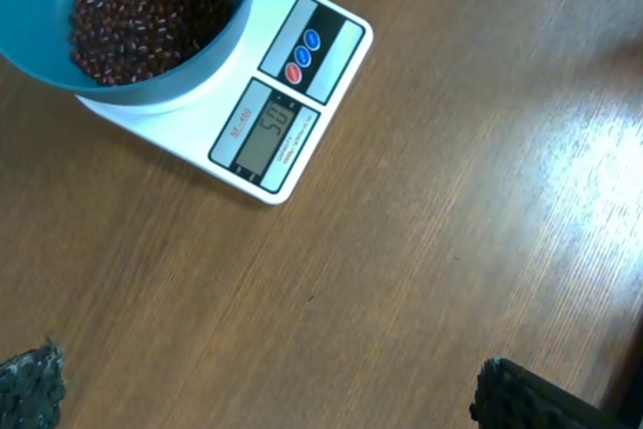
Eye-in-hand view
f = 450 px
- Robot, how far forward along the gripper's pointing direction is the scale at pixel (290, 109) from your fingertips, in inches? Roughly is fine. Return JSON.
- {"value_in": 10}
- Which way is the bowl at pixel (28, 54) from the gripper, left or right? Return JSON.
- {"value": "left"}
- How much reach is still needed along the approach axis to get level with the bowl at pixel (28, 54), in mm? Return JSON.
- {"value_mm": 210}
